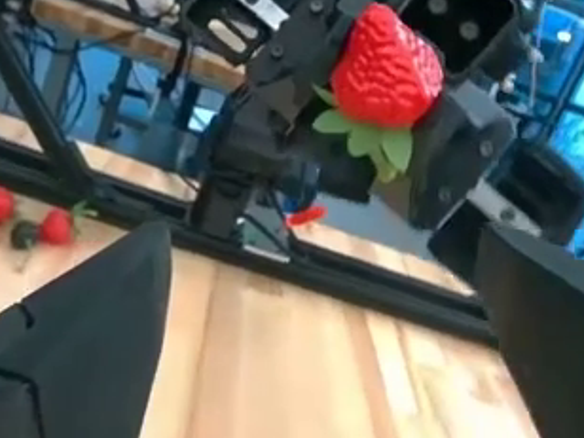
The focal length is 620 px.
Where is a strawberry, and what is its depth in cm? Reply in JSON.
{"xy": [385, 78], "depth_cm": 17.4}
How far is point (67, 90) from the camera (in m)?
1.69
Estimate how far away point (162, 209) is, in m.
0.66
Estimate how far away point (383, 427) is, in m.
0.48
